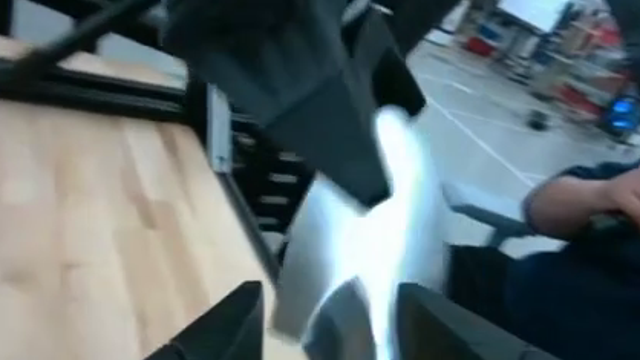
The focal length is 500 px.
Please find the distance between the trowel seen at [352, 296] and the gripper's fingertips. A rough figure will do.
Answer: 5 centimeters.
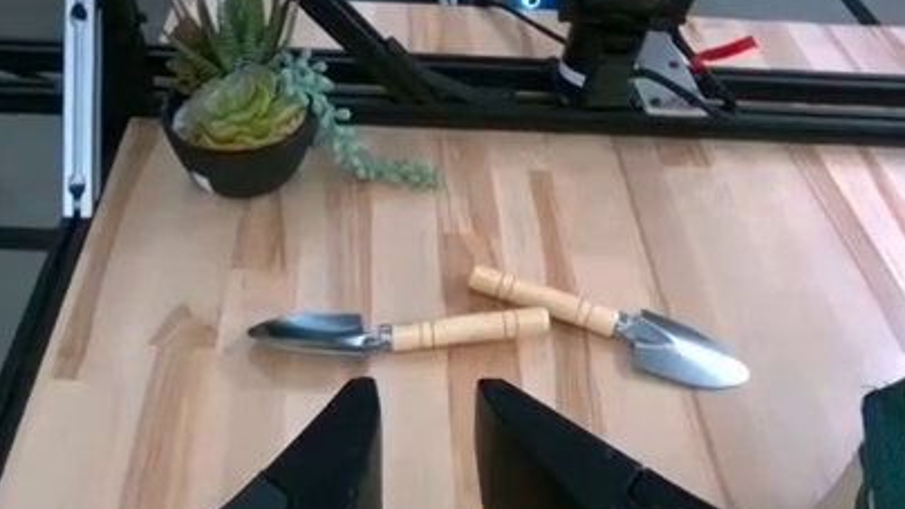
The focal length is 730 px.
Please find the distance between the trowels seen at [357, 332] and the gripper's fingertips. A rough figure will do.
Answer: 31 centimeters.
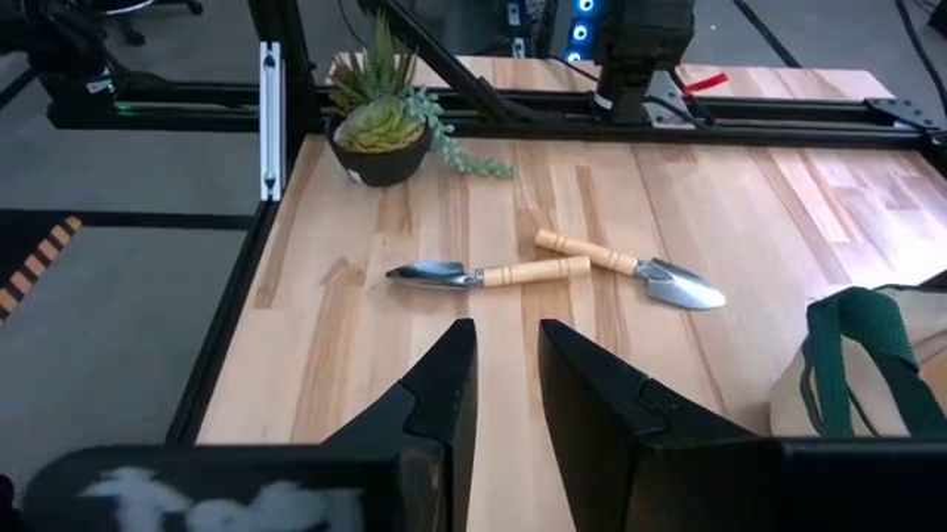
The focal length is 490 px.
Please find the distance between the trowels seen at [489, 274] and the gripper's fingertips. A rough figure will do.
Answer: 30 centimeters.
